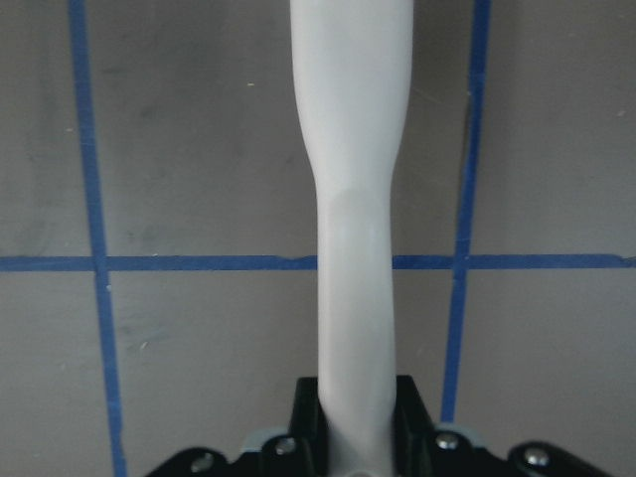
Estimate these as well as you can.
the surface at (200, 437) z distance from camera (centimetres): 33.3
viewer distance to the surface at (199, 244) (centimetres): 29.9
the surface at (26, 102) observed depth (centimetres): 27.7
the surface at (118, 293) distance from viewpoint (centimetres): 30.6
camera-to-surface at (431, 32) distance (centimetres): 26.9
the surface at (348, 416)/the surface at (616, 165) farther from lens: surface at (616, 165)
